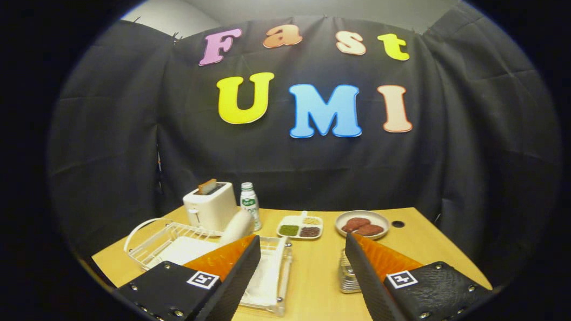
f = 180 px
[request] From the camera's point of view, is the round dish at [362, 223] more than 50 in away?
[reply] no
[request] Is the white divided dish at [300, 227] further back in the scene than the surface at [276, 173]?
[reply] no
[request] Tell me how far into the scene the surface at [369, 133] sits, measured from the camera. [inches]
[reply] Measured from the camera, the surface at [369, 133] is 31.9 in away.
[request] Does the surface at [219, 216] sit beyond the 13 in mark from the camera?
[reply] yes
